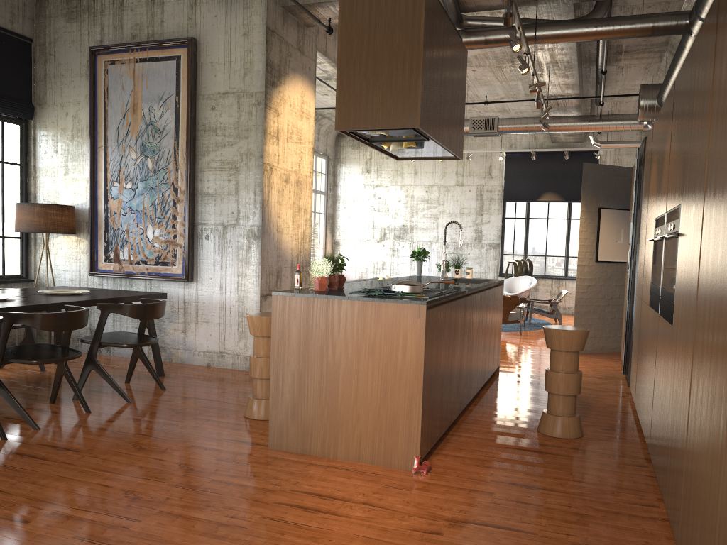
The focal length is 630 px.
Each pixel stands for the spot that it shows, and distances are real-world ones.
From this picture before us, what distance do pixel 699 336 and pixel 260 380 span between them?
3865 millimetres

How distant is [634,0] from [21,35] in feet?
28.3

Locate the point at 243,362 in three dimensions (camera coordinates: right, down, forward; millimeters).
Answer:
(-1548, 903, 8093)

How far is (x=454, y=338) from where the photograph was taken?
556 cm

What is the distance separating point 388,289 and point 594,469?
2197 millimetres

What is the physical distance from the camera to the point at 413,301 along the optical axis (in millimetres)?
4559

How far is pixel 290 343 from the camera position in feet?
16.1

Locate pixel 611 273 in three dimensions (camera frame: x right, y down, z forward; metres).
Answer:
(4.16, -0.32, 10.54)

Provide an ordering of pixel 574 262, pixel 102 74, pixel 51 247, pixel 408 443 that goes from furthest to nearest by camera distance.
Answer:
pixel 574 262
pixel 51 247
pixel 102 74
pixel 408 443

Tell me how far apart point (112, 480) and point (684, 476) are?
11.6 ft

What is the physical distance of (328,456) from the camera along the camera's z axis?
4861 mm

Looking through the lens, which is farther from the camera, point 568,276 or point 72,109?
point 568,276

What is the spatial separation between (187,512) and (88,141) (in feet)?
21.7

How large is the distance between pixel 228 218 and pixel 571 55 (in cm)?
579

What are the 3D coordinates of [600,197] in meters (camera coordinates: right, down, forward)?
(3.89, -1.56, 10.33)

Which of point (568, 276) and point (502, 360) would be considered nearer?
point (502, 360)

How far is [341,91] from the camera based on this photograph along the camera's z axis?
4.72 metres

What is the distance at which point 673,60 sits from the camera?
868 cm

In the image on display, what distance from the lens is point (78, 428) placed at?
17.7 ft

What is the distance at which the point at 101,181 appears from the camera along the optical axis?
340 inches

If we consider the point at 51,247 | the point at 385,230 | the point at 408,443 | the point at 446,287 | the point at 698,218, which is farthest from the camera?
the point at 385,230

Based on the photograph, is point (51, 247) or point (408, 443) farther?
point (51, 247)

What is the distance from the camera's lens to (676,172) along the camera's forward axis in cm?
437
